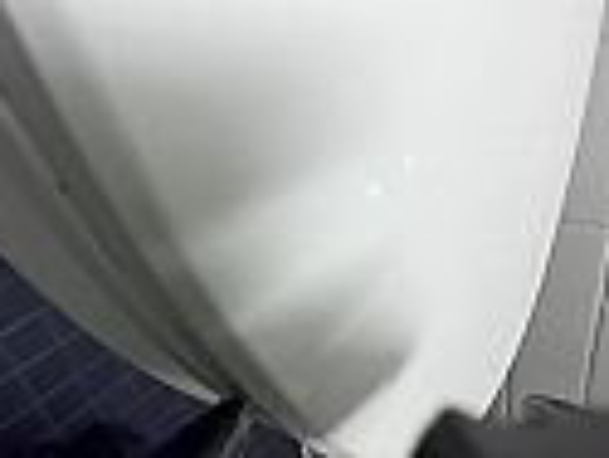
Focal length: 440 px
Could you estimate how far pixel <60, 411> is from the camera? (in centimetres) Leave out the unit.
53.2

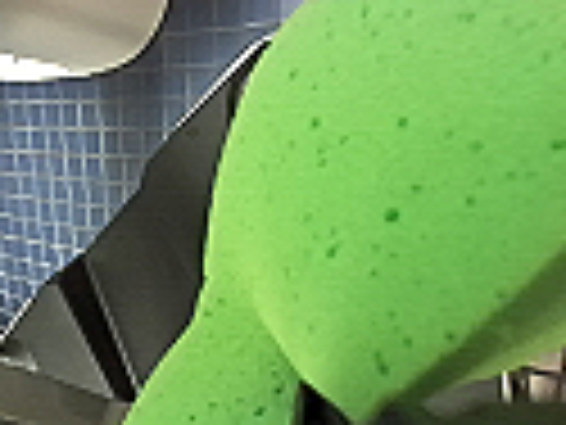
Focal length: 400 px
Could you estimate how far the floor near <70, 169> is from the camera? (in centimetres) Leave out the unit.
79.4

